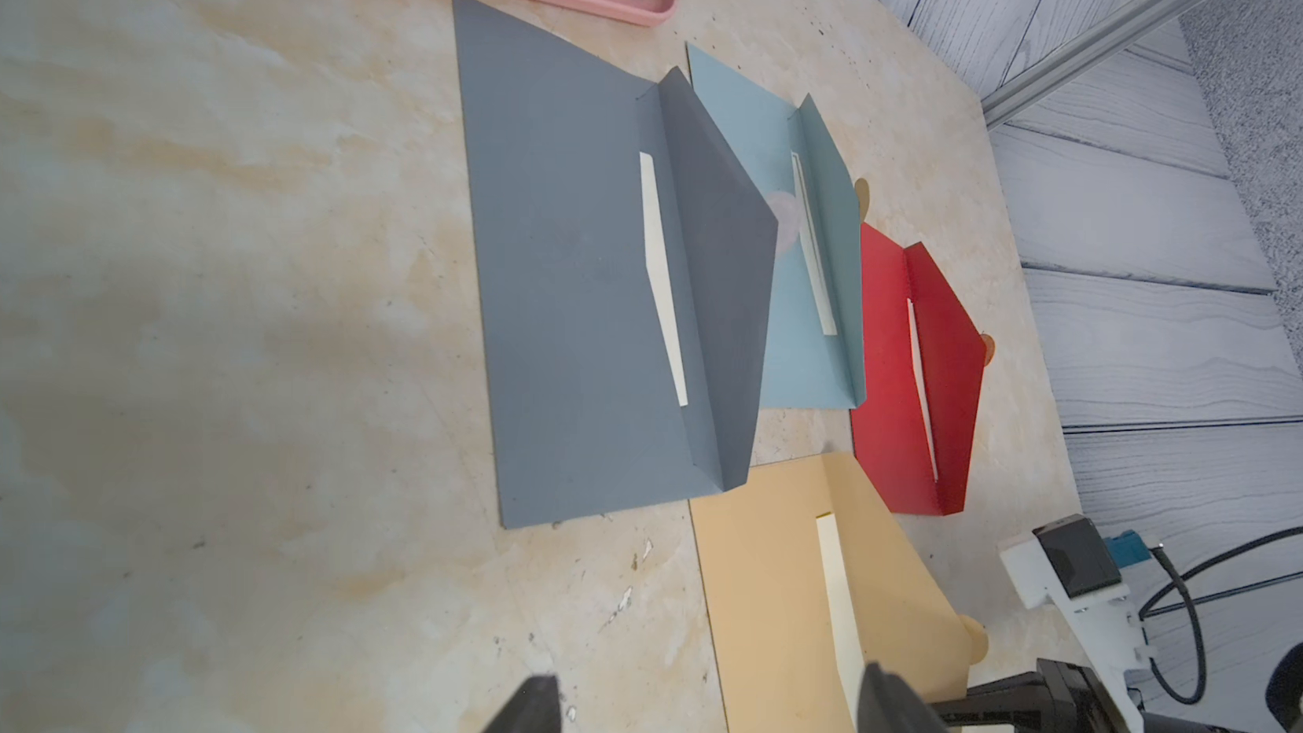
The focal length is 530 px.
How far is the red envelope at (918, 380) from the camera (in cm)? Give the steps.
Physical size ~ 21.2 cm
Opposite edges: (911, 513), (926, 249)
Size in the image = sqrt((926 - 911)**2 + (513 - 249)**2) = 264 px
Depth = focal length * physical size / size in the image = 530 * 21.2 / 264 = 42.6 cm
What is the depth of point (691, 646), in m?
0.236
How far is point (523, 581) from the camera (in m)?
0.196
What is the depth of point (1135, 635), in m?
0.241
